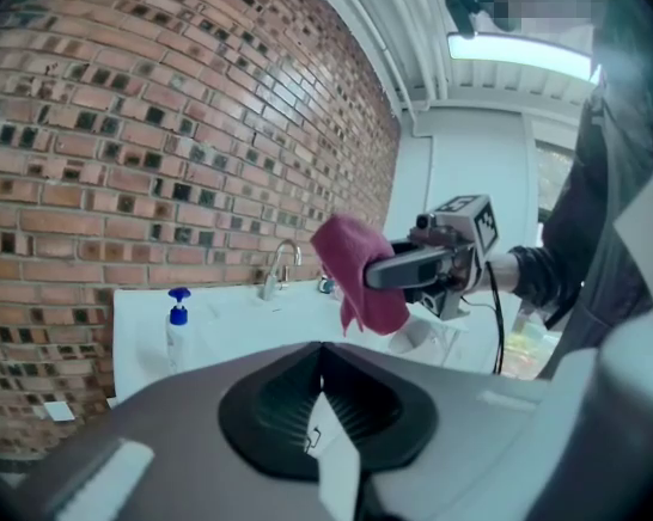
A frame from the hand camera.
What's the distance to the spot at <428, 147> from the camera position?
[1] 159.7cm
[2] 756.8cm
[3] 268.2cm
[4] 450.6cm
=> [1]
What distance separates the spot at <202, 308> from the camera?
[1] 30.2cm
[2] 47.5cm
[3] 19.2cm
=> [2]
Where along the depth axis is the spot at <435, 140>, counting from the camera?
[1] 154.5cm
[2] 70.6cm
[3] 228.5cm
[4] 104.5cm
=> [1]
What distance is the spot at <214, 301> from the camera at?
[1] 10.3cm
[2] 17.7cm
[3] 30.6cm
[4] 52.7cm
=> [4]
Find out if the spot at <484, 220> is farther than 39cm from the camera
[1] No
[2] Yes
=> [1]
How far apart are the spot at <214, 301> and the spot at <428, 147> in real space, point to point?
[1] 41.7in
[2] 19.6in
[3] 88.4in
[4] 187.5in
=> [3]
